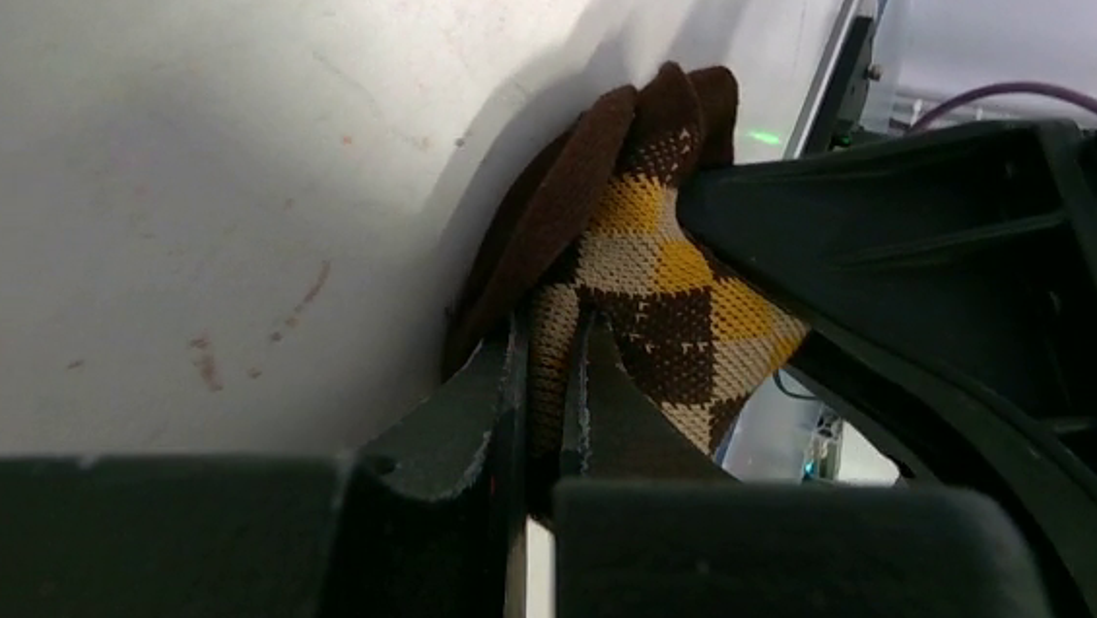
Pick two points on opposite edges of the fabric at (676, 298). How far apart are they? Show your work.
Real size ≈ 6.4 cm
Opposite edges: (523, 175), (770, 373)
Size in pixels = √((770 - 523)² + (373 - 175)²) = 317 px
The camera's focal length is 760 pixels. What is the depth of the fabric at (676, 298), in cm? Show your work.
Distance from the camera = focal length × real size / size in pixels = 760 × 6.4 / 317 = 15.3 cm
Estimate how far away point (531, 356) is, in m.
0.114
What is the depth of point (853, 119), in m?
0.451
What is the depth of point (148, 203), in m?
0.084
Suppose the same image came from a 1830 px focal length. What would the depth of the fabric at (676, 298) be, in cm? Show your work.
Distance from the camera = focal length × real size / size in pixels = 1830 × 6.4 / 317 = 36.9 cm
